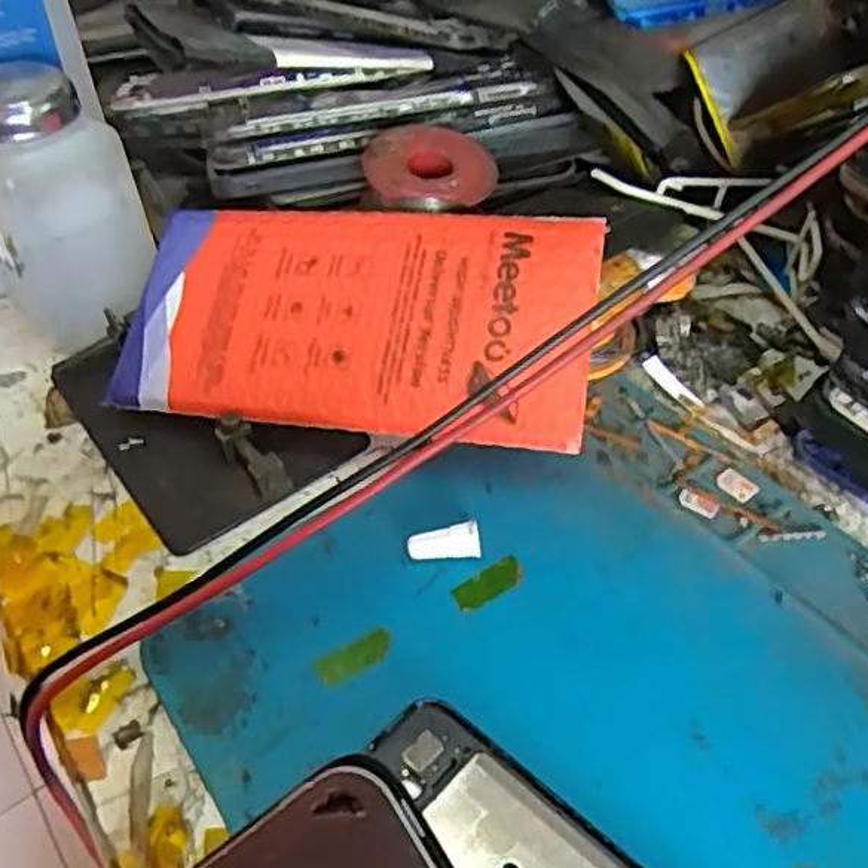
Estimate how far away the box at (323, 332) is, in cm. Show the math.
Opposite edges: (133, 316), (589, 361)
Real span: about 16.4 cm
Span in the image = sqrt((589 - 133)^2 + (361 - 316)^2) = 458 px
Focal length: about 850 px
Distance = focal length * real span / span in the image = 850 * 16.4 / 458 = 30.4 cm
